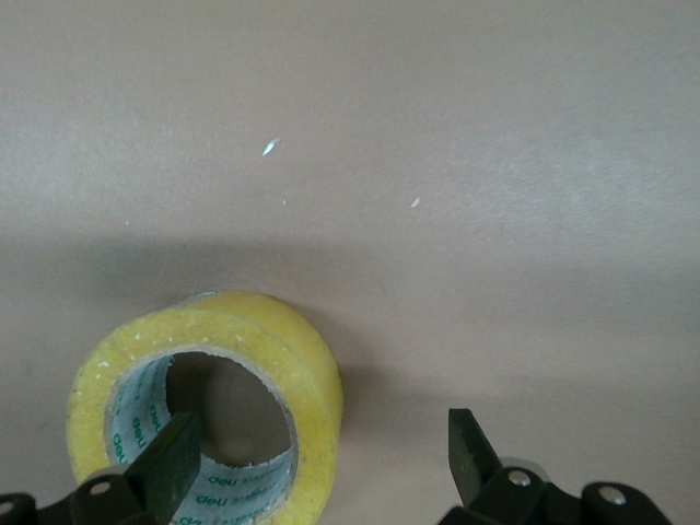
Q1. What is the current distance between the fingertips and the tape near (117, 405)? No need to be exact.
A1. ~8 cm.

